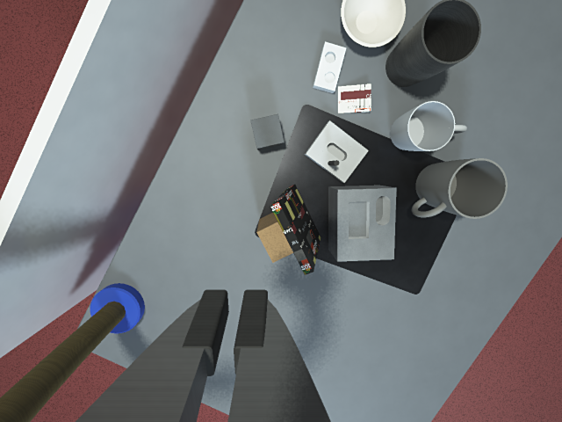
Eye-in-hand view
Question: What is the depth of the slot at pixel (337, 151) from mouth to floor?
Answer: about 1.7 centimeters

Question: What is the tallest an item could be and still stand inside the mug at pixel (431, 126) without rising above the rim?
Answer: about 7.6 centimeters

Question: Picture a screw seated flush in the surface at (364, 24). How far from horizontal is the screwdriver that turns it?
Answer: about 90 degrees

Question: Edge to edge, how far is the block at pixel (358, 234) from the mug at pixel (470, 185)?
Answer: about 3.9 centimeters

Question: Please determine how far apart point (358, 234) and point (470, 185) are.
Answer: about 21.6 centimeters

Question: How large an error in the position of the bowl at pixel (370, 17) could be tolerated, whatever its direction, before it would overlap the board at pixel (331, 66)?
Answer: about 1.7 centimeters

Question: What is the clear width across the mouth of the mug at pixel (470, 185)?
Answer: about 8.4 centimeters

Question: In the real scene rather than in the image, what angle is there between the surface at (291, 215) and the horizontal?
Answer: about 74 degrees

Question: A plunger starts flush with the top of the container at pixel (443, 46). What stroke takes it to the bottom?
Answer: about 12.1 centimeters

